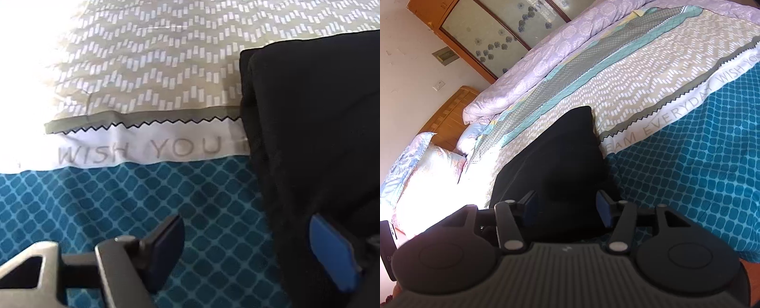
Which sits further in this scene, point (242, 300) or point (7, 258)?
point (7, 258)

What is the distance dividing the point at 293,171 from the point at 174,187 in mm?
98

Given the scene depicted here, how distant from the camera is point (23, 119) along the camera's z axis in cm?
32.0

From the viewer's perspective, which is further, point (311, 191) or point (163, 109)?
point (163, 109)

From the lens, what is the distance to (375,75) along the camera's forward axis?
0.201 metres

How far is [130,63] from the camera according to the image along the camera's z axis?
357 mm

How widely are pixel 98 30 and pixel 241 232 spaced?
0.309 m

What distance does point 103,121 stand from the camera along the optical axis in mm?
302

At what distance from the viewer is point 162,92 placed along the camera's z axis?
0.323 m

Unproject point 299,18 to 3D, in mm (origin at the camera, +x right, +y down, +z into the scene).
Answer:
(124, -159, 385)

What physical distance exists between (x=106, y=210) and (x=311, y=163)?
14.0 centimetres

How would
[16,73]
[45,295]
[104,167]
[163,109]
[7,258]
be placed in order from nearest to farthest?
1. [45,295]
2. [7,258]
3. [104,167]
4. [163,109]
5. [16,73]

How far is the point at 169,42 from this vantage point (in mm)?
375

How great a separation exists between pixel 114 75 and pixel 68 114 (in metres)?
0.062

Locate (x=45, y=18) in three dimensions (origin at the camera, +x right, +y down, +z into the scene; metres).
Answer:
(-0.209, -0.183, 0.452)

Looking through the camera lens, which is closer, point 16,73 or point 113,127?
point 113,127

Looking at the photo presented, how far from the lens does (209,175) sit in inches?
9.89

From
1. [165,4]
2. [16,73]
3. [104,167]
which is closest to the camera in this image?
[104,167]

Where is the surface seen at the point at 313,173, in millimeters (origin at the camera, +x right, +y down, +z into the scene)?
(61, 10, 171)

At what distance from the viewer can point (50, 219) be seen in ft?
0.799

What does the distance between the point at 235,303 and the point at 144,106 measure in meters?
0.186

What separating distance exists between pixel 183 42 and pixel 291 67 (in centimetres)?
18.4

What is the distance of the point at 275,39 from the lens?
36.1cm
